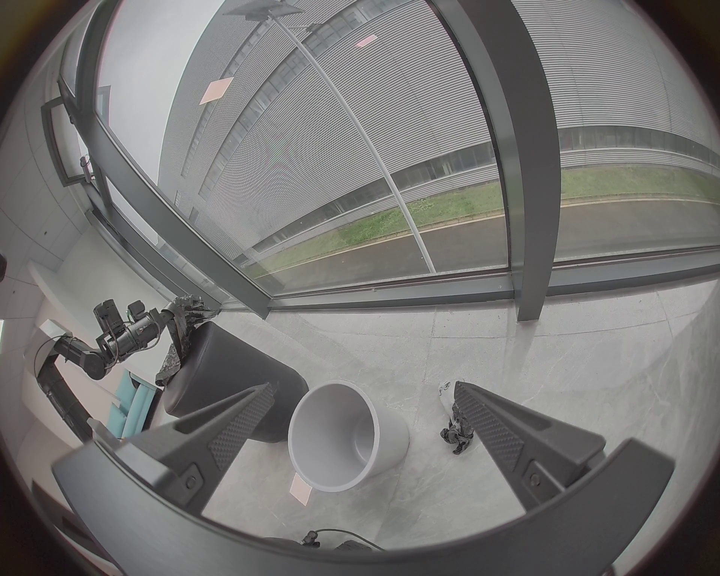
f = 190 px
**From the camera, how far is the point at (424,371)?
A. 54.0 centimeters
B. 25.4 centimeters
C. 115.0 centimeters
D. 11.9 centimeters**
A. 54.0 centimeters

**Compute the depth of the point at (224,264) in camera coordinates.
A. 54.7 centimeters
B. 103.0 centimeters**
B. 103.0 centimeters

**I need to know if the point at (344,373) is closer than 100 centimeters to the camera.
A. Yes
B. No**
A. Yes

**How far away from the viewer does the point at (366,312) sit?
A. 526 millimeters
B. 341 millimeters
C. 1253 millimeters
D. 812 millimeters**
D. 812 millimeters

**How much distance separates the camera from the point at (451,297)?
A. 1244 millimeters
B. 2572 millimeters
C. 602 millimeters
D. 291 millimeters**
C. 602 millimeters

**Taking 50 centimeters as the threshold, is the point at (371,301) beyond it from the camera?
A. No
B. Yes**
B. Yes

